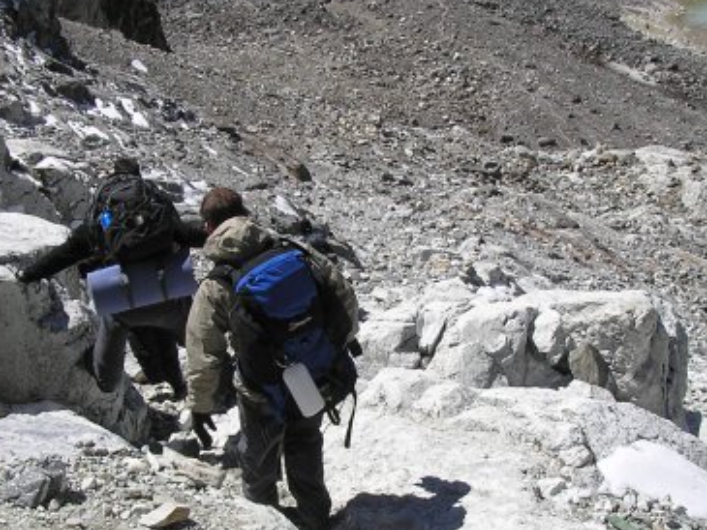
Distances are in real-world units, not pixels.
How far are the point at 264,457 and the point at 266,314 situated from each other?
26.3 inches

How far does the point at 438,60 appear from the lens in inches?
756

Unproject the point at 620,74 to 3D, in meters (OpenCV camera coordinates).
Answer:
(4.70, -3.35, 20.05)

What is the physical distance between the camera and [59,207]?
821cm

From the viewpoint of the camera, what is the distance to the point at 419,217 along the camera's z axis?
12.1 metres

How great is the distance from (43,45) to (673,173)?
322 inches

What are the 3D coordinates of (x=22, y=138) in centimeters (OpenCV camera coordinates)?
(-279, -107, 987)

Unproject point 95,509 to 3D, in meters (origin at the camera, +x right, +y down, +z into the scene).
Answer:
(-0.91, 0.86, 4.07)

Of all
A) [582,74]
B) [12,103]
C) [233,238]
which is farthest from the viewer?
[582,74]

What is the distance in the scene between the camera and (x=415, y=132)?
16509 mm

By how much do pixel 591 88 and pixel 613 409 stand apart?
13.7 metres

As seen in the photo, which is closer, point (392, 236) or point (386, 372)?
point (386, 372)

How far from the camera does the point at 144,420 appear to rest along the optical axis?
5814 mm

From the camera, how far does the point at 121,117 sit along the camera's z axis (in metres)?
12.2

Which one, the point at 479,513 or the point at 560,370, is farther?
the point at 560,370

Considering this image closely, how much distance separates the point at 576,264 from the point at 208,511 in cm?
818

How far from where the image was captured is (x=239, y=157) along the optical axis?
1265 cm

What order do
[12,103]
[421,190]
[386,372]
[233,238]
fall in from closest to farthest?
[233,238], [386,372], [12,103], [421,190]

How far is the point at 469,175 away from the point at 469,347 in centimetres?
850

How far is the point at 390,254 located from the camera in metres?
10.5

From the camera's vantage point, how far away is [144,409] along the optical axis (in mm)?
5859

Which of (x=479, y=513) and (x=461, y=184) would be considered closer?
(x=479, y=513)

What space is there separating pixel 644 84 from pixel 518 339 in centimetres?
1405
